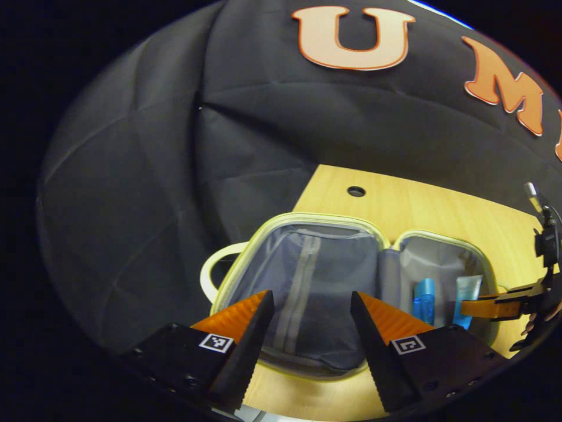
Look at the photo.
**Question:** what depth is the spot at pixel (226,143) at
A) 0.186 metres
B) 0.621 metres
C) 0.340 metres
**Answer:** B)

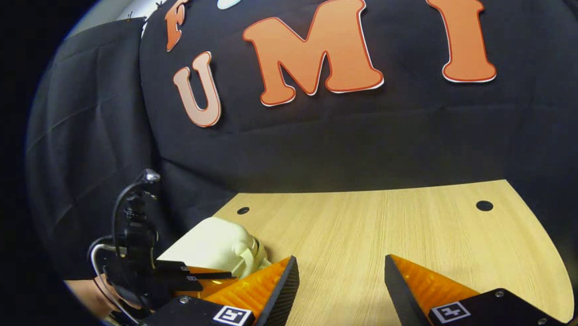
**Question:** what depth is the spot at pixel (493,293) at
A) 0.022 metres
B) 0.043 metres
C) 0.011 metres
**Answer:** B)

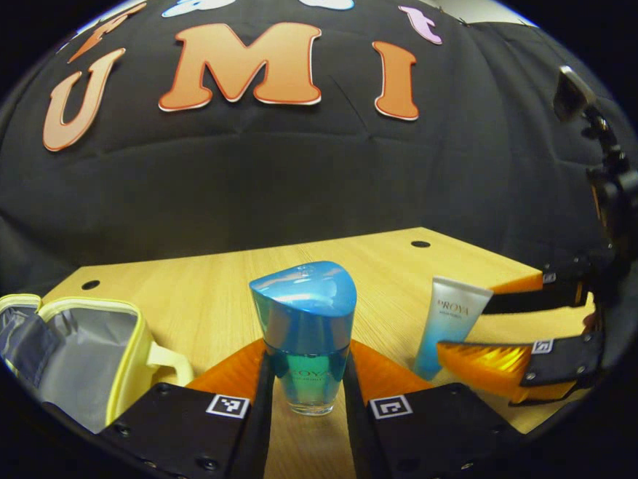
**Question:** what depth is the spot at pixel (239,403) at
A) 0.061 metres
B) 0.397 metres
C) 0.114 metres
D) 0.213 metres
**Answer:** A)

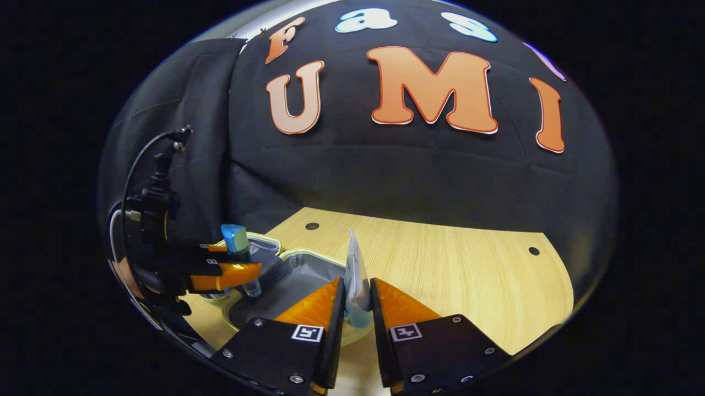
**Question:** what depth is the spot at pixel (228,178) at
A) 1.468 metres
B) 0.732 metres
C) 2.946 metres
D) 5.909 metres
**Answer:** B)

